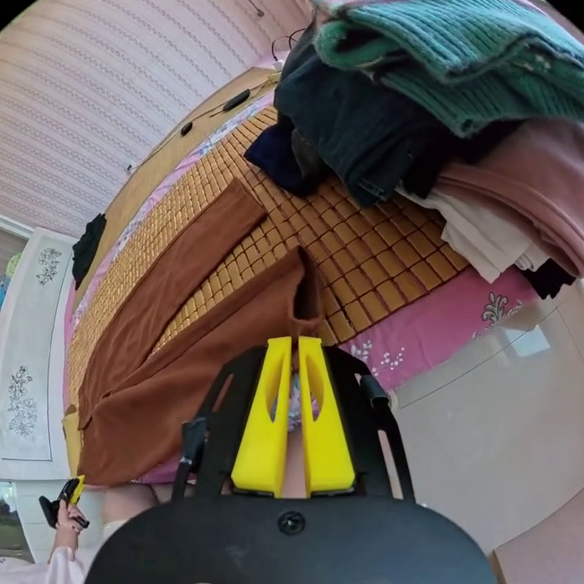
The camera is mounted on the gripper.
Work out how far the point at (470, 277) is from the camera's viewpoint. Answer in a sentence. The z-distance from the camera to the point at (470, 277) is 24.6 centimetres.
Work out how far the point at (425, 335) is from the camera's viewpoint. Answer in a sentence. The z-distance from the camera to the point at (425, 335) is 26.4 centimetres.
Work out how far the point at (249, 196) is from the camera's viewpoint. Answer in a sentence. The z-distance from the camera to the point at (249, 196) is 52.0 centimetres.
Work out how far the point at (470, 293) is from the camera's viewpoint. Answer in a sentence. The z-distance from the camera to the point at (470, 293) is 24.6 centimetres.
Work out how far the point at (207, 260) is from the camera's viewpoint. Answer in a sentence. The z-distance from the camera to the point at (207, 260) is 50.6 centimetres.
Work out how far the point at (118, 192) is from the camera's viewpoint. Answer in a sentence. The z-distance from the camera to the point at (118, 192) is 161.2 centimetres.
